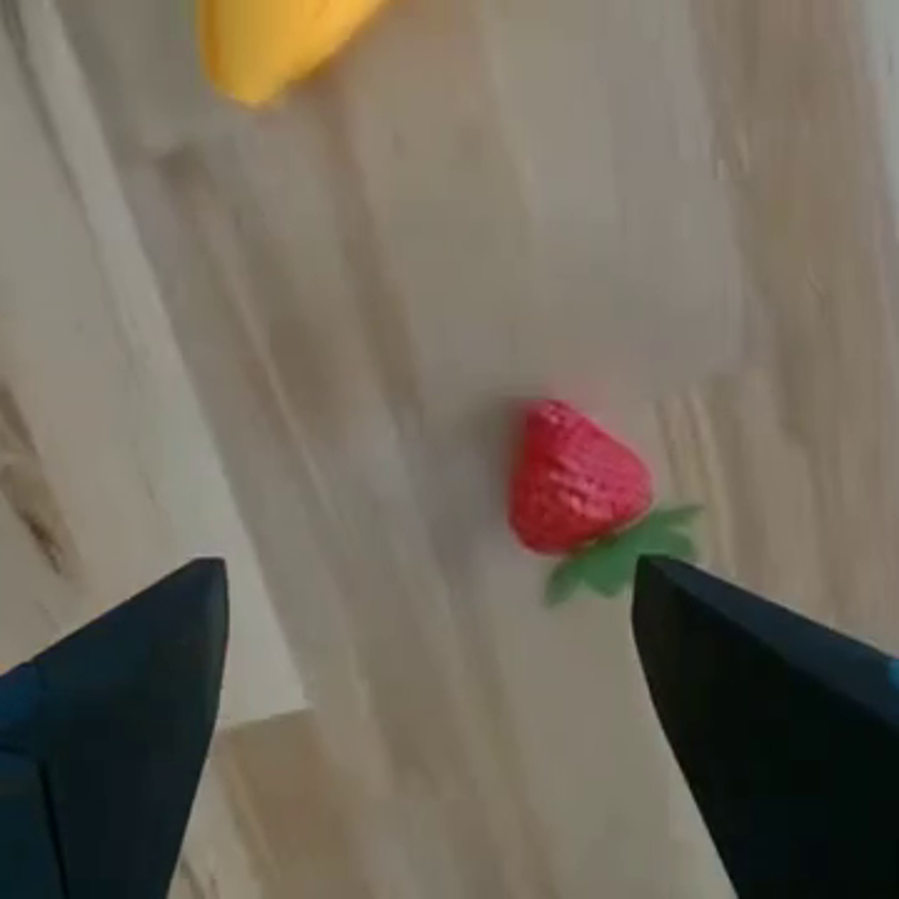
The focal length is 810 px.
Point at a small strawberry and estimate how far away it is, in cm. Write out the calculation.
Pixel: (580, 485)
Edge pixels: (515, 532), (643, 464)
Apparent span = sqrt((643 - 515)^2 + (532 - 464)^2) = 145 px
Actual span ≈ 3.4 cm
Distance = focal length * actual span / apparent span = 810 * 3.4 / 145 = 19.0 cm
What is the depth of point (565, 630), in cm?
20.9
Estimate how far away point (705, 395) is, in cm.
19.3
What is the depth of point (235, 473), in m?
0.203
